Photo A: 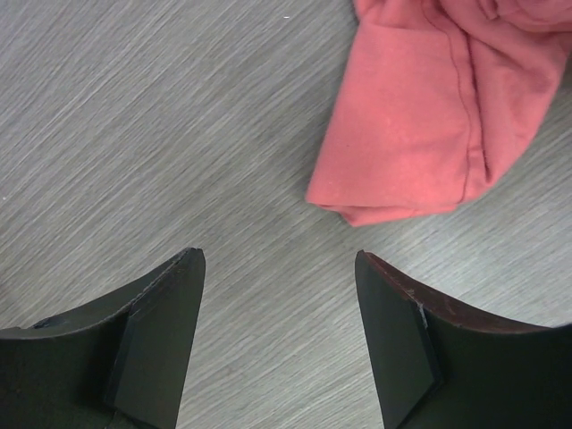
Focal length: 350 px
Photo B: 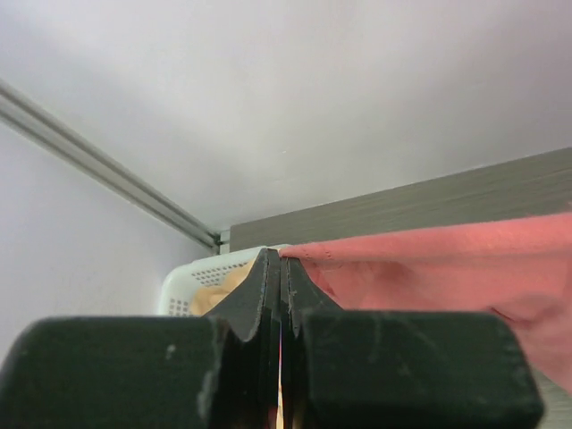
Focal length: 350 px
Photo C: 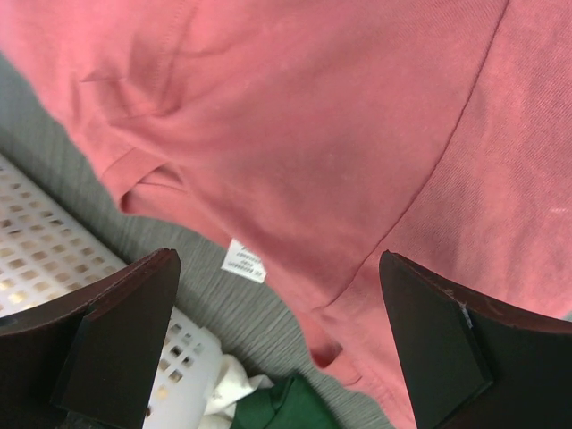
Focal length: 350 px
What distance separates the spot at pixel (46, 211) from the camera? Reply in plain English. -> That's 25.2 cm.
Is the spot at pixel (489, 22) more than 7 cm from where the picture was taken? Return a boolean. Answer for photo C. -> true
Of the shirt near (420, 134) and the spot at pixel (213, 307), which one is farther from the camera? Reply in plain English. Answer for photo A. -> Farther: the spot at pixel (213, 307)
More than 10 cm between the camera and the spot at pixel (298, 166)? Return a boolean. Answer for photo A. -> true
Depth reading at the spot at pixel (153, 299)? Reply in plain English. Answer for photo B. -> I'd estimate 57.6 cm.
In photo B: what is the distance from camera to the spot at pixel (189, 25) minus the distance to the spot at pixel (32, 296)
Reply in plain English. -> Approximately -5.5 cm.
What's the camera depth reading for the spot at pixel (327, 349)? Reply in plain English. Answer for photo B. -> It's about 3.3 cm away.
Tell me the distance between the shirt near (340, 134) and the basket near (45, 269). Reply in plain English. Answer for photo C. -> 19.5 cm
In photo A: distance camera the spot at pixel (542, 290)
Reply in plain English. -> Close to 20.1 cm.
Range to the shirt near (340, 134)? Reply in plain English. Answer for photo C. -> Roughly 15.6 cm from the viewpoint.
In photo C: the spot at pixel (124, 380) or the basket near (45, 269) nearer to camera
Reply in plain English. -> The spot at pixel (124, 380), by the look of it.
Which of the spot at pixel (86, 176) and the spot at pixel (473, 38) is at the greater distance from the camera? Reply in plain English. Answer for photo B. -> It would be the spot at pixel (86, 176).
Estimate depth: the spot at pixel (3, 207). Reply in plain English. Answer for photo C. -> It's 23.2 cm away.
